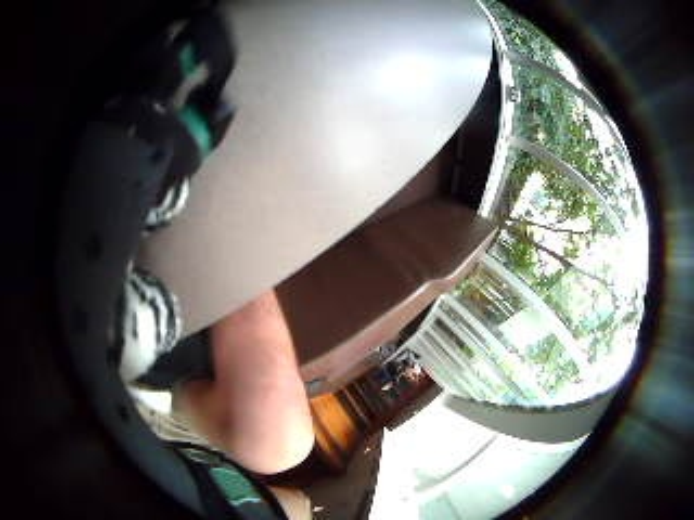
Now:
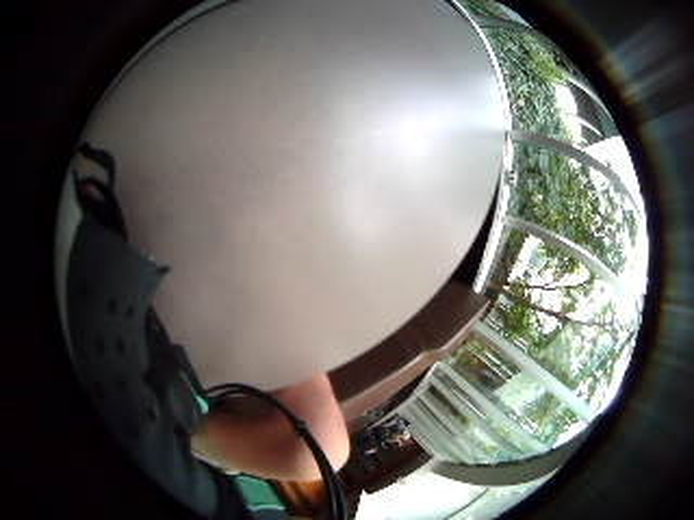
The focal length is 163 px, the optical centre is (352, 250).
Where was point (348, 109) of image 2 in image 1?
out of view
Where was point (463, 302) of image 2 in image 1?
[465, 230]
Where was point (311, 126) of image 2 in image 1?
out of view
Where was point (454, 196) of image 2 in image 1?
out of view
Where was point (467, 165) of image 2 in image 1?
out of view
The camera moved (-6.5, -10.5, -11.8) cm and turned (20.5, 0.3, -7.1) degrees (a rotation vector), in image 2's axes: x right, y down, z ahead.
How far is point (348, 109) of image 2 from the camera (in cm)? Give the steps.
Match in image 1: out of view, so can't triangulate
Depth ≈ 8.8 cm
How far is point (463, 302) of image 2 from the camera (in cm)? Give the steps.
Match in image 1: (465, 230)
Lens distortion: too large to triangulate
Depth ≈ 90.3 cm
